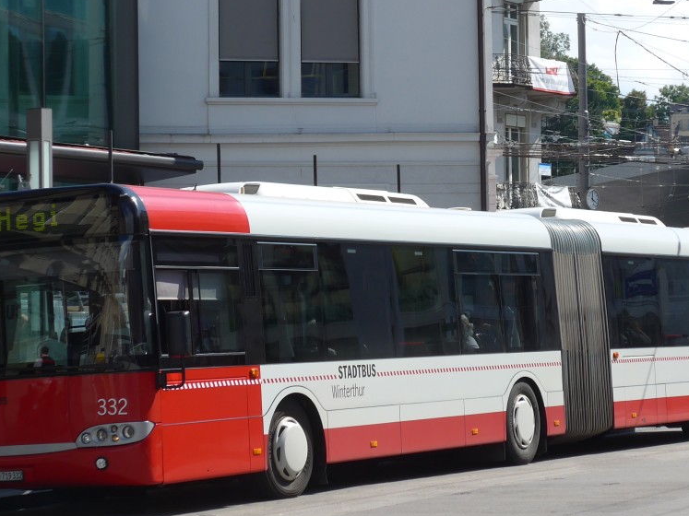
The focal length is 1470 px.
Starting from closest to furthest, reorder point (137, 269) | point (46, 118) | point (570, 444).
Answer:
point (137, 269), point (46, 118), point (570, 444)

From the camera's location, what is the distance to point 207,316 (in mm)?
12618

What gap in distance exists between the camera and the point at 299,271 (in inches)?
543

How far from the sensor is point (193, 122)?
90.7 feet

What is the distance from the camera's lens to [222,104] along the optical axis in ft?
90.7

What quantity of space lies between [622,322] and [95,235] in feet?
30.1

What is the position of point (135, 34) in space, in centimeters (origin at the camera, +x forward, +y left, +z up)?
(2686, 382, 408)

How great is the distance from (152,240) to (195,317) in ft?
2.73

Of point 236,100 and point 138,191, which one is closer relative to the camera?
point 138,191

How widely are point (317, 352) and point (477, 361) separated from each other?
2951 millimetres

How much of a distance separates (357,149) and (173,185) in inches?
145

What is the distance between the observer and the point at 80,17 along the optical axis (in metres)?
25.9

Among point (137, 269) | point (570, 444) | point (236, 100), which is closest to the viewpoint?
point (137, 269)

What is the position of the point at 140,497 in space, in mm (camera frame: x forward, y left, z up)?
(14204, 1950, -2290)

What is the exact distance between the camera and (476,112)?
2844 cm

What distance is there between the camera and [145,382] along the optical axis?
11834 mm

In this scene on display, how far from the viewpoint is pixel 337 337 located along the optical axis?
46.5ft

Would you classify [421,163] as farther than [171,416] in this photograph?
Yes

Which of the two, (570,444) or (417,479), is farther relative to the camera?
(570,444)

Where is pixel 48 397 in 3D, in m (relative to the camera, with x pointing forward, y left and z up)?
(11.94, 2.38, -1.12)

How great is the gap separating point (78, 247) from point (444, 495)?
4.04 m

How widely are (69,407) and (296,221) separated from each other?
310cm

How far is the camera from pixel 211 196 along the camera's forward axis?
1311 centimetres
